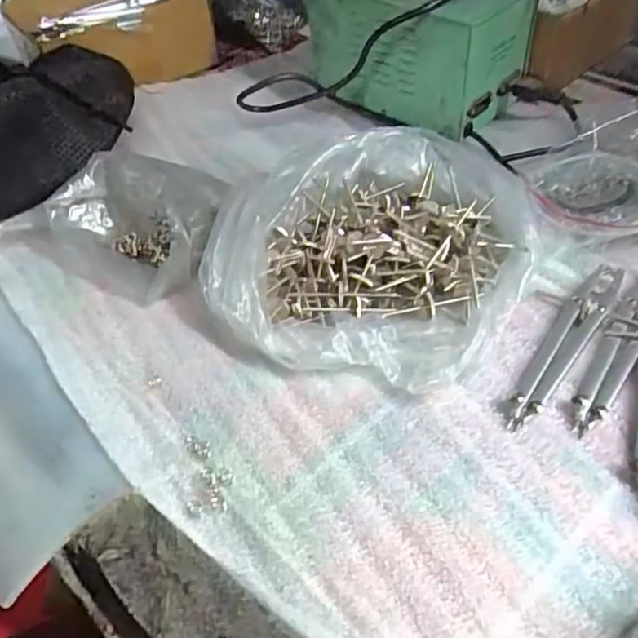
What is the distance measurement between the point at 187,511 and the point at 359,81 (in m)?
0.36

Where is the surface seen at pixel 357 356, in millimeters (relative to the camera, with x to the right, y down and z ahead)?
(20, 20, 329)

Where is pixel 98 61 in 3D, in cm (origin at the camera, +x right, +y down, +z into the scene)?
(-17.6, -20.6, 49.8)

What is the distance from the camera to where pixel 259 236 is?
13.98 inches

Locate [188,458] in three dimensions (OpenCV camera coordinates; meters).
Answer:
(-0.064, 0.069, 0.308)

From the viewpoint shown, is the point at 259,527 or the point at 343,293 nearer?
the point at 259,527

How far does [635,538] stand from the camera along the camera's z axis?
0.883 ft

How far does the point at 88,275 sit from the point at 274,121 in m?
0.20

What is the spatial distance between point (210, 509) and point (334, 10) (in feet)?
1.23

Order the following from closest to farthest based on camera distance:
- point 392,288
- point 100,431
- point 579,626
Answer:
point 579,626 → point 100,431 → point 392,288

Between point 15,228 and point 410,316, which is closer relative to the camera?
point 410,316

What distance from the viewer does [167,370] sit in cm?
35.0

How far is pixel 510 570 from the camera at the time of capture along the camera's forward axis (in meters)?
0.26

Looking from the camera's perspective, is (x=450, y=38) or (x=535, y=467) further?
(x=450, y=38)

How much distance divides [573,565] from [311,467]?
122 millimetres

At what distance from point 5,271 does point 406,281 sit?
0.871ft

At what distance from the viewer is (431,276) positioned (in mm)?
354

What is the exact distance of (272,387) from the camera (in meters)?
0.33

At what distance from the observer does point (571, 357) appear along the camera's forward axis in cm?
33.4

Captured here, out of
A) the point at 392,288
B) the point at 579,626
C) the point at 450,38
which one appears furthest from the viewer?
the point at 450,38

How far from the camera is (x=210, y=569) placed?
0.26m

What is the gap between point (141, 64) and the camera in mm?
566

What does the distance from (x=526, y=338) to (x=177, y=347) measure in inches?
7.83
